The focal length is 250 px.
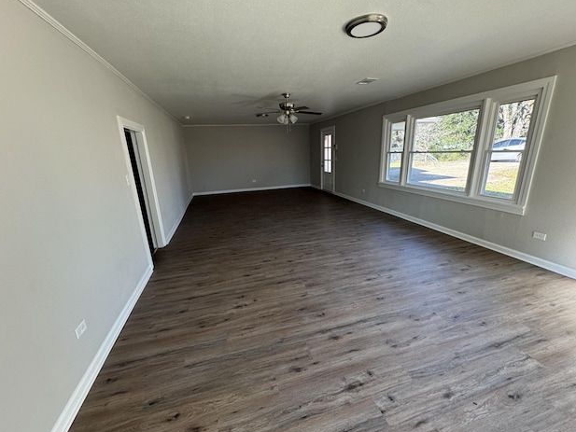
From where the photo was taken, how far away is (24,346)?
4.07 feet

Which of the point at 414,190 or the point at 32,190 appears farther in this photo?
the point at 414,190

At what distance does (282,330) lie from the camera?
2.17m

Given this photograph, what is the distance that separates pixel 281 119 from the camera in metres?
4.57

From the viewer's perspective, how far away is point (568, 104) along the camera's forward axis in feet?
8.67

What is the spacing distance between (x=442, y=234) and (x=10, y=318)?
16.2 ft

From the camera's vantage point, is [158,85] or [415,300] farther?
[158,85]

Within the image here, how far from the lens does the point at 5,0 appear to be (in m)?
1.38

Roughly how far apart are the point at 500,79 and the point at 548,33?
97cm

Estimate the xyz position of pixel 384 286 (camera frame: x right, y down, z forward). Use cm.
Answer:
(106, 78, 274)

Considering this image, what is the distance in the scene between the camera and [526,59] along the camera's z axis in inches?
115

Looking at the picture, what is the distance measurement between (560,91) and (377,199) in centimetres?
344

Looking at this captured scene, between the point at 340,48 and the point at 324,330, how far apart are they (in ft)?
8.64

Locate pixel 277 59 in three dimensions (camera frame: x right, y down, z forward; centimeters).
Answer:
(-11, -166, 270)

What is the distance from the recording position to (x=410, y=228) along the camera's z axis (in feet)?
15.1

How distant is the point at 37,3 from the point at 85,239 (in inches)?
59.2

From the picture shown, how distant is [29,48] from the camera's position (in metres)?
1.53

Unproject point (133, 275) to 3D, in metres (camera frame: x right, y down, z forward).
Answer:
(-1.66, 0.64, 2.71)

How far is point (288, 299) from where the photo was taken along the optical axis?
2.61 metres

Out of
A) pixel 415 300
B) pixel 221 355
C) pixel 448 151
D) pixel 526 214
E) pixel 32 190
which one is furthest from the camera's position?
pixel 448 151

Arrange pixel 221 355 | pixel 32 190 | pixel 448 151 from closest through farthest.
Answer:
pixel 32 190 → pixel 221 355 → pixel 448 151

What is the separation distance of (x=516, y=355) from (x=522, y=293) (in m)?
1.03

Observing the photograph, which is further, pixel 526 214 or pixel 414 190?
pixel 414 190
